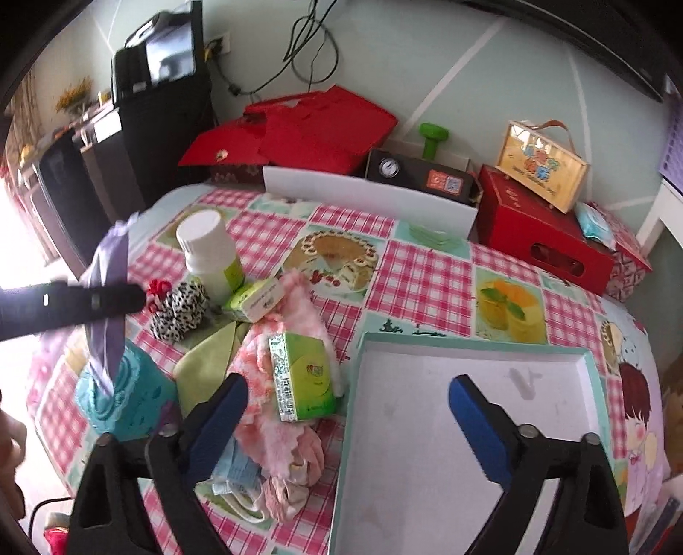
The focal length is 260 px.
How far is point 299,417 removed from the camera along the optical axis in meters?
0.159

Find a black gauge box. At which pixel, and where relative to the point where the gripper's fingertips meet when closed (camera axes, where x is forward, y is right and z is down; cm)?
(418,174), offset (25.3, 11.7, -24.2)

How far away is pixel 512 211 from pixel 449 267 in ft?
0.681

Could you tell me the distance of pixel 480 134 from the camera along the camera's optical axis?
1.640ft

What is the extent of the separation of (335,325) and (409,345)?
0.263 feet

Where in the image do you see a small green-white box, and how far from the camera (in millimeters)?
[253,299], 229 millimeters

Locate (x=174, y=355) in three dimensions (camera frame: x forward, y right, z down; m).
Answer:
(0.239, -0.187, 0.060)

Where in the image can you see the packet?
[108,265]

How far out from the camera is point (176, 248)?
340mm

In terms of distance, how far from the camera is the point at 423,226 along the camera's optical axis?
1.385 feet

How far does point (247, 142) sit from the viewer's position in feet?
1.622

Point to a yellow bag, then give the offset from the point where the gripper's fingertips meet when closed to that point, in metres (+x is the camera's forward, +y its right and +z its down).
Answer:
(542, 167), offset (0.255, 0.415, -0.320)

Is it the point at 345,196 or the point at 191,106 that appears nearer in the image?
the point at 345,196

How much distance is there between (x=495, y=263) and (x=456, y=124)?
429 millimetres

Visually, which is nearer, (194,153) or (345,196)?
(345,196)

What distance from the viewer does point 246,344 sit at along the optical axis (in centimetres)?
20.6

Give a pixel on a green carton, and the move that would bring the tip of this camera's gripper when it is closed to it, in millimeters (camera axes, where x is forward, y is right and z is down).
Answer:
[305, 375], offset (48, -30, 16)

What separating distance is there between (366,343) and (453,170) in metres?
0.322

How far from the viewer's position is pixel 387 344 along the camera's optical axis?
242mm

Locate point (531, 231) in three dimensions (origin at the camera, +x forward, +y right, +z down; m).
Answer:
(0.387, 0.344, -0.130)

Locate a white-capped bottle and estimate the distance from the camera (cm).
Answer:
(208, 252), 22.4 cm

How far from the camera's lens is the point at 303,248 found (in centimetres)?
34.6

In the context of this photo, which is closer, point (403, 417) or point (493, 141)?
point (403, 417)
